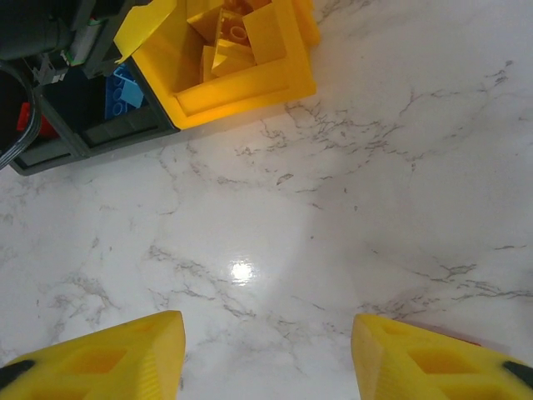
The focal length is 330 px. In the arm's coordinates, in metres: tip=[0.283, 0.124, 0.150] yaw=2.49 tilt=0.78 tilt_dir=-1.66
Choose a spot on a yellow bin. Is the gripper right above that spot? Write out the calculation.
Yellow bin: at (281, 28)
Spot straight below the gripper: (368, 298)
Error right in the picture ~ -0.029 m
Error up in the picture ~ 0.162 m
Picture right, in the arm's axes = (cos(yaw), sin(yaw)) = (cos(2.49), sin(2.49)) = (-0.795, 0.606)
Picture up, in the arm's axes = (-sin(yaw), cos(yaw)) = (-0.606, -0.795)
Move = error right * picture right + error up * picture up = -0.029 * (-0.795, 0.606) + 0.162 * (-0.606, -0.795) = (-0.075, -0.146) m
New position = tip + move = (0.283, 0.124) + (-0.075, -0.146) = (0.208, -0.022) m
Length of the move = sqrt((-0.075)**2 + (-0.146)**2) = 0.164 m
Lined up (within 0.02 m)? 0.164 >= 0.02, so no
